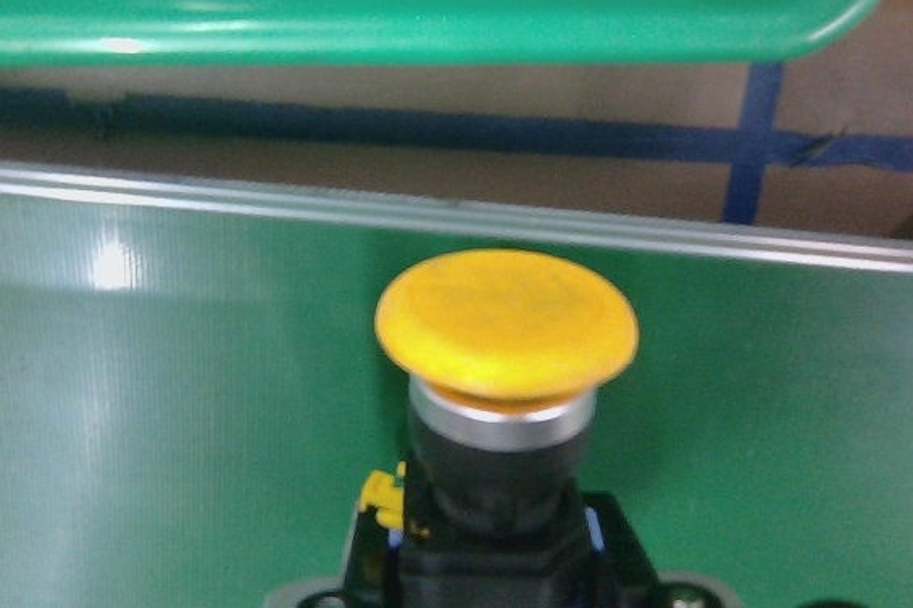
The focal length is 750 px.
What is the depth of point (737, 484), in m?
0.166
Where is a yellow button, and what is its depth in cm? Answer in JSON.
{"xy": [510, 326], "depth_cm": 12.4}
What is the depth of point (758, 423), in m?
0.161
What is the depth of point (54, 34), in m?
0.172
